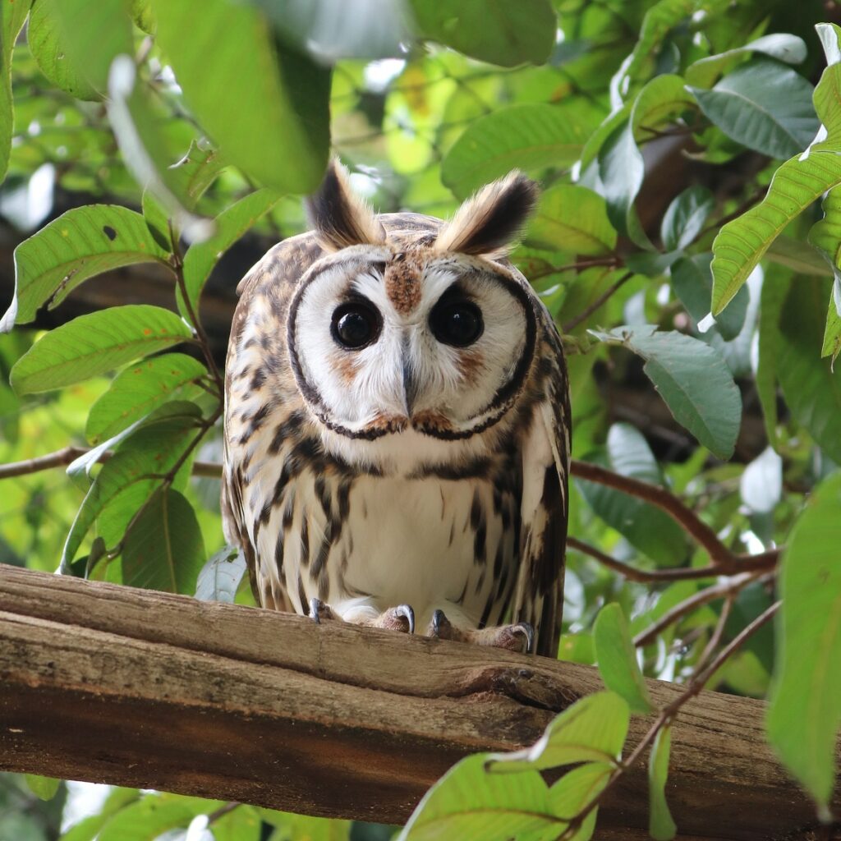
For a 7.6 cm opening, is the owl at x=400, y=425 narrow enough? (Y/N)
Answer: N
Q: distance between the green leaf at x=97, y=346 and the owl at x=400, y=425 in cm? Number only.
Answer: 13.7
